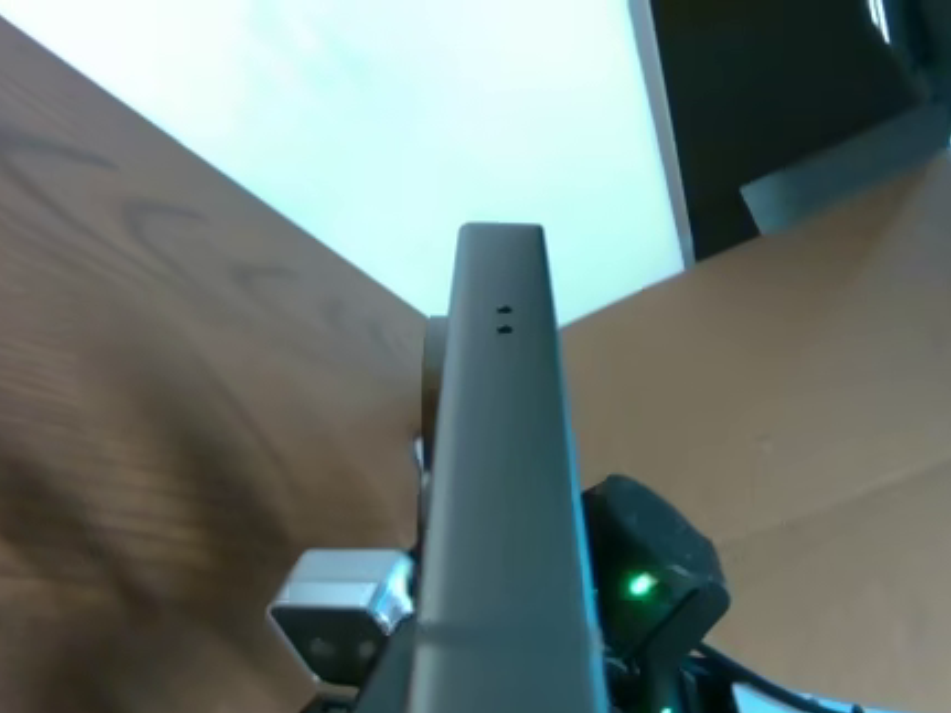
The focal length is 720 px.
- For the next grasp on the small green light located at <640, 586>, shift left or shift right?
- right
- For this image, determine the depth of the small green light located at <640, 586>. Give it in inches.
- 10.5 inches
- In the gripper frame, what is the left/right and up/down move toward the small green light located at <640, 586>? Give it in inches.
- right by 2.0 inches / down by 4.3 inches
